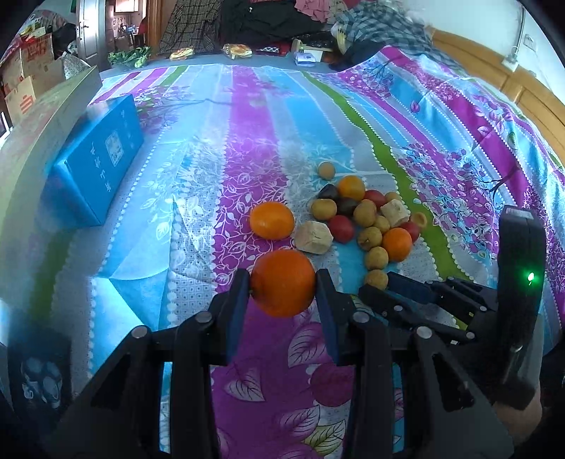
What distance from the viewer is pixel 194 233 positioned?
0.609 feet

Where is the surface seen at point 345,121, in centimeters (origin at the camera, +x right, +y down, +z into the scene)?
(13.5, -21.0, 39.6)

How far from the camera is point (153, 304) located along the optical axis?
13.7 centimetres

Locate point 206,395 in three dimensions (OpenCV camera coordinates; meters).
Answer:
(-0.020, 0.047, 0.043)

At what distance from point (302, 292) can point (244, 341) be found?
70mm

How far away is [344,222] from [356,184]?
0.06 m

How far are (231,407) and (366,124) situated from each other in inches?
20.19

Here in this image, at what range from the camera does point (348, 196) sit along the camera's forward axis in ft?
0.77

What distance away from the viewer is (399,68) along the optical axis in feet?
1.77

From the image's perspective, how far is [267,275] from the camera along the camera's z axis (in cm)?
10.8

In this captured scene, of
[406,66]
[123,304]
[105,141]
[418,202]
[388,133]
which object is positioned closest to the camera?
[123,304]

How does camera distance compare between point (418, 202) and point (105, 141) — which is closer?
point (105, 141)

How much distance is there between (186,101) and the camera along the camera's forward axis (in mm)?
367

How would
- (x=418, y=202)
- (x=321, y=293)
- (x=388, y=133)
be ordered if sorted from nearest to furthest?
(x=321, y=293), (x=418, y=202), (x=388, y=133)

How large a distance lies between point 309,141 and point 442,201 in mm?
249

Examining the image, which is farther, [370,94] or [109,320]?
[370,94]

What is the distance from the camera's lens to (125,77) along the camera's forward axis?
0.50m

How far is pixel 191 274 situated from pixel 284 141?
0.24 meters

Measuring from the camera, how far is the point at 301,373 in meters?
0.13

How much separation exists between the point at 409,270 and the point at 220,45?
1665mm

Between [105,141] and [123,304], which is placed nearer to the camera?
[123,304]

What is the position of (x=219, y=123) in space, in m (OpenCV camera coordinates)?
(-0.097, -0.163, 0.316)

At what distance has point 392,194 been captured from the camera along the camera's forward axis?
249mm
